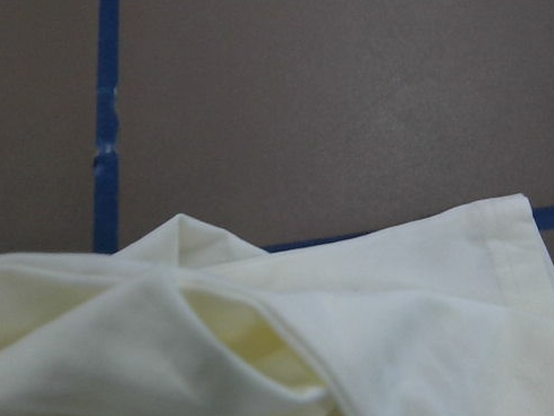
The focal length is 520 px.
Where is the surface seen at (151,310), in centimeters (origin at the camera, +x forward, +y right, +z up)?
(13.6, -3.2, -2.6)

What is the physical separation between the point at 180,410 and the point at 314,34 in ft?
0.623

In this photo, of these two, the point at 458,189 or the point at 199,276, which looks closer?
the point at 199,276

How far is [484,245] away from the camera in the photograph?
20.2cm

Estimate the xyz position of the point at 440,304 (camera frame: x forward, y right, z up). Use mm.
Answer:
(174, 55, -33)

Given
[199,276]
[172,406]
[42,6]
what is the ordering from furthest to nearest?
1. [42,6]
2. [199,276]
3. [172,406]

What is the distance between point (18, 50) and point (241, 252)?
0.522 ft

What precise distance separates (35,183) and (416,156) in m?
0.164

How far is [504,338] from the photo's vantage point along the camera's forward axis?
0.175m

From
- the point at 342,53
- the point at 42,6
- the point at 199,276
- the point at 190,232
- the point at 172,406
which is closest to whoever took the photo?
the point at 172,406

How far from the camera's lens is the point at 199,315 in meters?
0.156

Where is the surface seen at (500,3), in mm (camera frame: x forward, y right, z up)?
(263, 115, 105)

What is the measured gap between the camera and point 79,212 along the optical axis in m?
0.222

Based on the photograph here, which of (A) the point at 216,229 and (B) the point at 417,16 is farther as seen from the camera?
(B) the point at 417,16

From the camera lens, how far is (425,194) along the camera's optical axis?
0.710ft

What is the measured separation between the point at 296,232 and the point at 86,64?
0.136 meters

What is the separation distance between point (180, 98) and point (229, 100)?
23mm

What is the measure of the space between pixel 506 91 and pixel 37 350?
0.216 m

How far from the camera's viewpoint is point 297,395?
0.148m

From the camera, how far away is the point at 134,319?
136 mm

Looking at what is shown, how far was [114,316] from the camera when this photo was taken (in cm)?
13.6

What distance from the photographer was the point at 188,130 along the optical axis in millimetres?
238

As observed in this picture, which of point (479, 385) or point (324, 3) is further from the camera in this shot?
point (324, 3)
